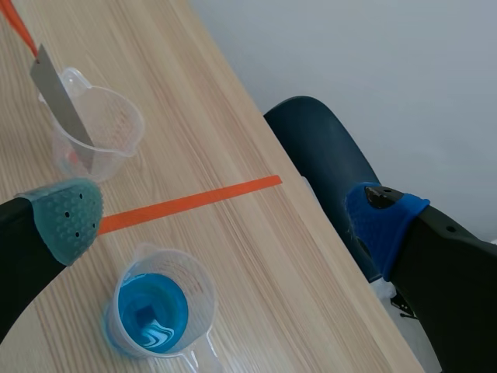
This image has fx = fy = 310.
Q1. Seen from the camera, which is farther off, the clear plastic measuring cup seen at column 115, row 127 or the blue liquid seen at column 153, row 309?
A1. the clear plastic measuring cup

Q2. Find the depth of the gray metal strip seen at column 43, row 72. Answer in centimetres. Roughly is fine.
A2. 27 centimeters

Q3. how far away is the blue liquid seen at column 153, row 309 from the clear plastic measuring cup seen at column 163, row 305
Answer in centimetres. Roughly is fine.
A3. 1 centimeter

